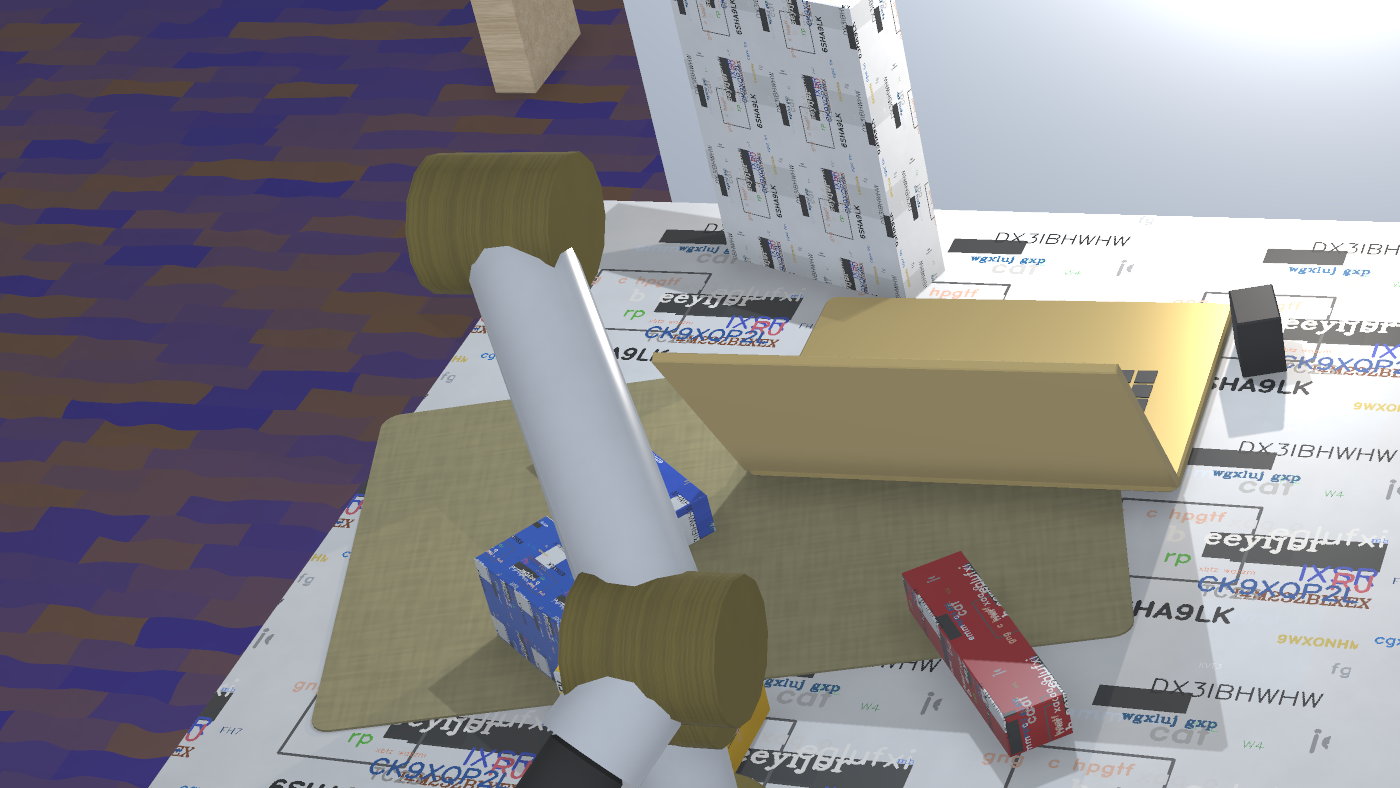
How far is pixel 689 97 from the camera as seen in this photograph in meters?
2.976

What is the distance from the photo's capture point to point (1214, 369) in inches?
93.20

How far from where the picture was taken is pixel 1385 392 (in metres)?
2.316

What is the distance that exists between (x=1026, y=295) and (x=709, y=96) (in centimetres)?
31.8

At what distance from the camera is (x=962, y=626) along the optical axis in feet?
6.985

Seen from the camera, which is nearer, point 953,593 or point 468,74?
point 953,593

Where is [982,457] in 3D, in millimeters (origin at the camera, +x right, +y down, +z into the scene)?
(213, 48, 2269)

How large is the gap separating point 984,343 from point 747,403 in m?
0.289

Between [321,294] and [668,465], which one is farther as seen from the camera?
[321,294]

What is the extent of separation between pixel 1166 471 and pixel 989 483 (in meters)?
0.150

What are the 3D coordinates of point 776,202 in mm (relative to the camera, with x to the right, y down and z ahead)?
(66, -165, 2584)

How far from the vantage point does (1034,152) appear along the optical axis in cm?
286.8

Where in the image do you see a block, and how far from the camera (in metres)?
[1257,330], 2.341 metres

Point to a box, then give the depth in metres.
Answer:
[987,654], 2.099 metres

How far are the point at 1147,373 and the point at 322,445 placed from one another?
152.5 centimetres

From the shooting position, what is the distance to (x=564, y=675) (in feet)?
5.205

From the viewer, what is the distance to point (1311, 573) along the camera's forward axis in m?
2.160

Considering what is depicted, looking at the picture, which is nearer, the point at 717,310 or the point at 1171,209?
the point at 717,310

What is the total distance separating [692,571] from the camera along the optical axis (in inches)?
63.05
